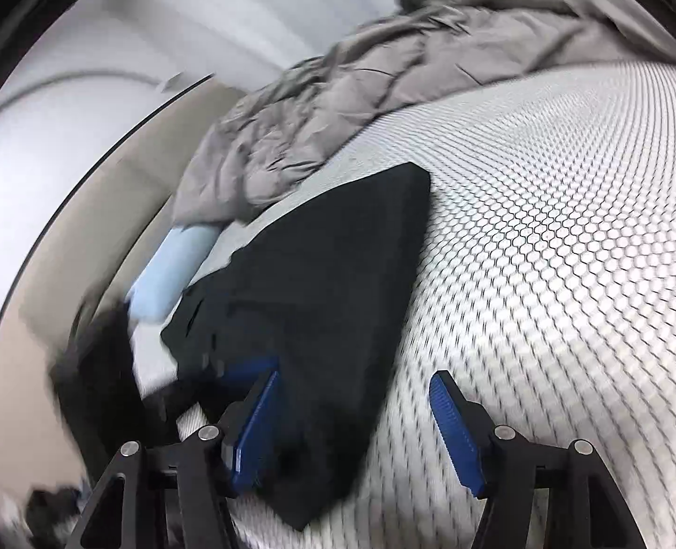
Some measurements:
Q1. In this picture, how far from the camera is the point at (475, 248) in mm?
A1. 205 millimeters

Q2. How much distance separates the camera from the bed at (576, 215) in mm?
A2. 154 millimeters

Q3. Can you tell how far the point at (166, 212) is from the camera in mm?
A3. 1268 millimeters

